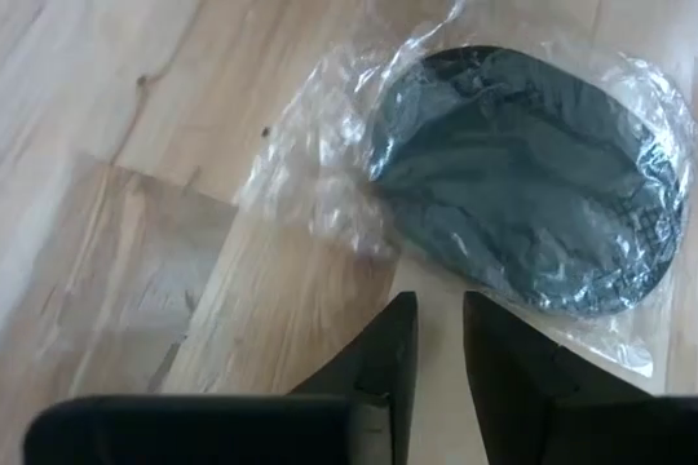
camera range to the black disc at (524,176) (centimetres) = 12.3
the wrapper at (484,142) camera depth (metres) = 0.123
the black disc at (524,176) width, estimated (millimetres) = 102
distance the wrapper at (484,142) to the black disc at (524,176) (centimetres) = 1.5
